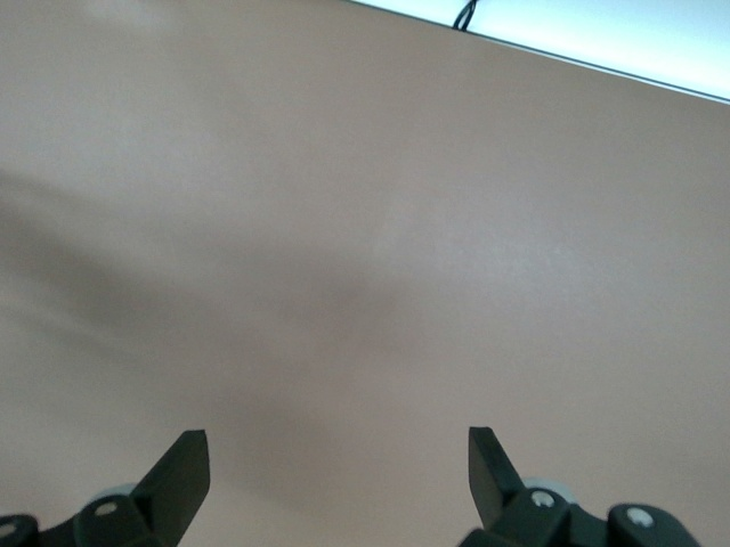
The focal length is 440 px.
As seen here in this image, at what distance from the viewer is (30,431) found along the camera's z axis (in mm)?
671

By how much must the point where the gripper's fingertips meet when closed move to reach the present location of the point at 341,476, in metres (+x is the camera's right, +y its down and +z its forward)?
(-0.025, 0.216, 0.437)

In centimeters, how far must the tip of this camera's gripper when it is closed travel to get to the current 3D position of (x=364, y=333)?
42.5

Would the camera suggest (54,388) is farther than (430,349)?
Yes

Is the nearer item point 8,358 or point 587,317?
point 587,317

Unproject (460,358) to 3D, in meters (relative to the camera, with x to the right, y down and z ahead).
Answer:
(0.119, 0.108, 0.571)

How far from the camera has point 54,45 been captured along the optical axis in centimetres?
64.3

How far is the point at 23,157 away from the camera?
25.90 inches

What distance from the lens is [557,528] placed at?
9.4 cm

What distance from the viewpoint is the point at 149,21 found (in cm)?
61.9

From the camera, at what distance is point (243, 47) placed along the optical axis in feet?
1.968

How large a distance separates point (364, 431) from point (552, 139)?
447 millimetres

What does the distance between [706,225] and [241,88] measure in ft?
2.017

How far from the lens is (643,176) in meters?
0.528

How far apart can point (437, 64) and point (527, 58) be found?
0.363 feet

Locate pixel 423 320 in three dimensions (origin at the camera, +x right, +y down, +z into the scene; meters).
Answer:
(0.073, 0.059, 0.576)

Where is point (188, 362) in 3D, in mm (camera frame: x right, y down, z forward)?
(-256, 125, 628)

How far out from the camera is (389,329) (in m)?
0.583

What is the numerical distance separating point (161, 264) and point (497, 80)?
519 mm

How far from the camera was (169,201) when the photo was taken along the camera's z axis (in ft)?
2.049

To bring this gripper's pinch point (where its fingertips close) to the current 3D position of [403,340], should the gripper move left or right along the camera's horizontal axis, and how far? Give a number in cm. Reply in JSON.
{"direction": "right", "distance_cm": 5.7}

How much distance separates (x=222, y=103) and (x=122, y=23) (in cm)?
19.5

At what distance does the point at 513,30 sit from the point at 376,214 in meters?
0.286

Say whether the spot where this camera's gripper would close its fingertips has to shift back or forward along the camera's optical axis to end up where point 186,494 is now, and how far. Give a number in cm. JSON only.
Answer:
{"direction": "back", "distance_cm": 3.4}

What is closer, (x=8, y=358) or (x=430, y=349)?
(x=430, y=349)
